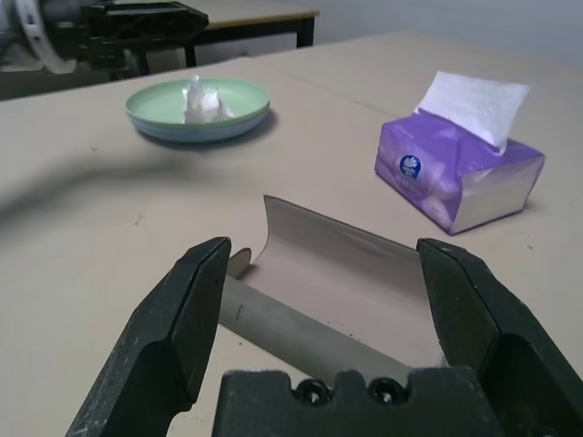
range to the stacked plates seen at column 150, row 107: 0.497 metres.
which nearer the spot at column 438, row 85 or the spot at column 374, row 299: The spot at column 374, row 299.
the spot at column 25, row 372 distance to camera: 0.203 metres.
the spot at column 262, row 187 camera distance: 0.370 metres.
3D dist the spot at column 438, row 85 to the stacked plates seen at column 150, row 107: 0.367 metres.
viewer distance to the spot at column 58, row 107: 0.518 metres.
